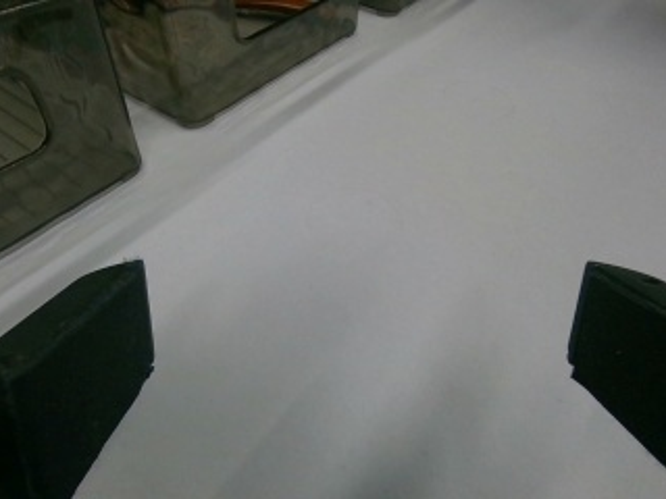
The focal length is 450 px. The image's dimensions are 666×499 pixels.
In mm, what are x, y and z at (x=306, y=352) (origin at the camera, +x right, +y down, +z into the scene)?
(-9, 35, 153)

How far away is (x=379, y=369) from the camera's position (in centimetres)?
15.0

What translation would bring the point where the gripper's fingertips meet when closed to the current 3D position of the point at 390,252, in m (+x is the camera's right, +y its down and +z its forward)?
(0.016, -0.006, 0.070)

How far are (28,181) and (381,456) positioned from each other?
0.15 m

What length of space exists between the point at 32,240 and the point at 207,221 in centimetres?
6.9

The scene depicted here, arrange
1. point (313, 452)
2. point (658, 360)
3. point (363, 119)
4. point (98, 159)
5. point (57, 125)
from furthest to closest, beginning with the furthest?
point (363, 119)
point (98, 159)
point (57, 125)
point (313, 452)
point (658, 360)

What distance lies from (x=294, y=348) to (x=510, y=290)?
0.09 metres

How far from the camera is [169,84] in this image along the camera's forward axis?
0.688 feet

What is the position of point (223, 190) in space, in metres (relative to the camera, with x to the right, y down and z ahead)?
(-0.049, -0.027, 0.201)

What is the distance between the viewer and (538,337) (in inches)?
6.36

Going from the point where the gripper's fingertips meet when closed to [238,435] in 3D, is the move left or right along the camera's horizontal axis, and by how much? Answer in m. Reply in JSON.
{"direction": "left", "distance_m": 0.035}

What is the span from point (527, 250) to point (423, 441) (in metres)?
0.09

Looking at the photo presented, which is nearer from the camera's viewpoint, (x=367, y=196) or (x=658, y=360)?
(x=658, y=360)

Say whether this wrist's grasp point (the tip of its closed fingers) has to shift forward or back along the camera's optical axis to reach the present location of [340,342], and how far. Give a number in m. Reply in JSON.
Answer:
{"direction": "forward", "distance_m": 0.042}

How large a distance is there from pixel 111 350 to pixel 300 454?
7.8 centimetres

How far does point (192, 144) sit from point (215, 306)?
0.10 metres

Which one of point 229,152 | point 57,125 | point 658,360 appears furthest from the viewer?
point 229,152

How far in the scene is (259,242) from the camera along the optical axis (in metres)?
0.18

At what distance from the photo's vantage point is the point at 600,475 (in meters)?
0.13

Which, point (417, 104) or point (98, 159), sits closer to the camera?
point (98, 159)

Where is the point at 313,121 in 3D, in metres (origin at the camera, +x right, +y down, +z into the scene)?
(-0.011, -0.068, 0.239)

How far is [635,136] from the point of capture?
24.5 centimetres

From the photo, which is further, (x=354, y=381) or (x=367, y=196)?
(x=367, y=196)

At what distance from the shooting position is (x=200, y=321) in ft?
0.52

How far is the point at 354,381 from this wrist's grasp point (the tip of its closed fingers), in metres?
0.05

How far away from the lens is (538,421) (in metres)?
0.14

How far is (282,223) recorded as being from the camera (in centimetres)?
19.0
